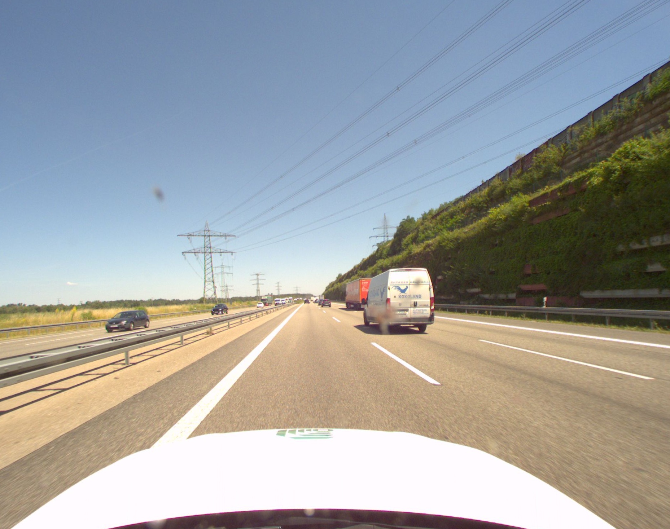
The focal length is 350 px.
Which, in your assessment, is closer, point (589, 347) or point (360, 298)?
point (589, 347)

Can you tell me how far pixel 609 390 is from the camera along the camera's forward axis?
576cm

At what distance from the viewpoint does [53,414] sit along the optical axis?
14.5ft

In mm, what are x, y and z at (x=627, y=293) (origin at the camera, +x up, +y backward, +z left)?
(-1589, -19585, -14885)

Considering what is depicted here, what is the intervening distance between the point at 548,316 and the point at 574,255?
4.96 m

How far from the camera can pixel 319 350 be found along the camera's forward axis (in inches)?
406

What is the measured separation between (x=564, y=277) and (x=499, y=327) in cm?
986

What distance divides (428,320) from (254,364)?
304 inches

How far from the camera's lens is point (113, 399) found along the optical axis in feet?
16.7

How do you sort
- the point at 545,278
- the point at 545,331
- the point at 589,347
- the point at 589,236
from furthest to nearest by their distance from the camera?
1. the point at 545,278
2. the point at 589,236
3. the point at 545,331
4. the point at 589,347

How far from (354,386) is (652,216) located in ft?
66.7

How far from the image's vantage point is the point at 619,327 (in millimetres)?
15576

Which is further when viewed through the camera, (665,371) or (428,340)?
(428,340)

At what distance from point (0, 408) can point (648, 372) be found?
37.0 feet

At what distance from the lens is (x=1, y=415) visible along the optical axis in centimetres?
434

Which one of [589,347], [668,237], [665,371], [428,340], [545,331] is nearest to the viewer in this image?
[665,371]

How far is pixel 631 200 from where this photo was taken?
801 inches

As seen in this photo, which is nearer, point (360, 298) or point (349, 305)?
point (360, 298)

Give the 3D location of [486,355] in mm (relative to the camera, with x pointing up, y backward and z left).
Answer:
(-2303, -9124, -3782)

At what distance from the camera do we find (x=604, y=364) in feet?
26.1

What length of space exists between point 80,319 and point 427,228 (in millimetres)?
58144

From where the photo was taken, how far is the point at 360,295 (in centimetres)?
4390

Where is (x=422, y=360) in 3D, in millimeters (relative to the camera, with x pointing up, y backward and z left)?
(-2307, -8525, -2061)
